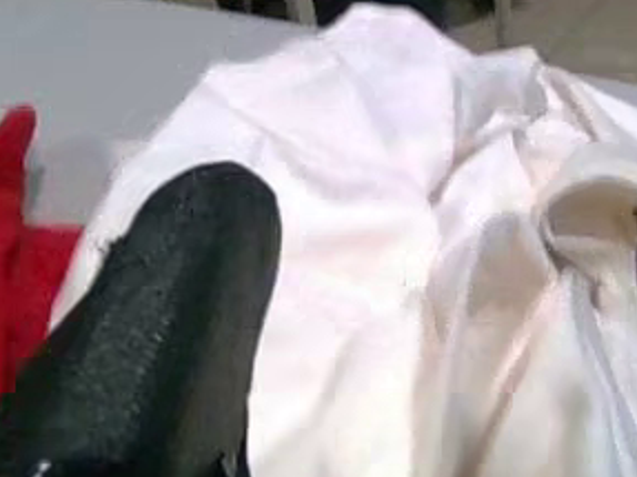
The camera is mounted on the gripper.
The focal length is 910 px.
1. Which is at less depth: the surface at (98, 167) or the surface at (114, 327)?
the surface at (114, 327)
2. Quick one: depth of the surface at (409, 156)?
12.0 inches
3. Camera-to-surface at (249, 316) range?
3.5 inches
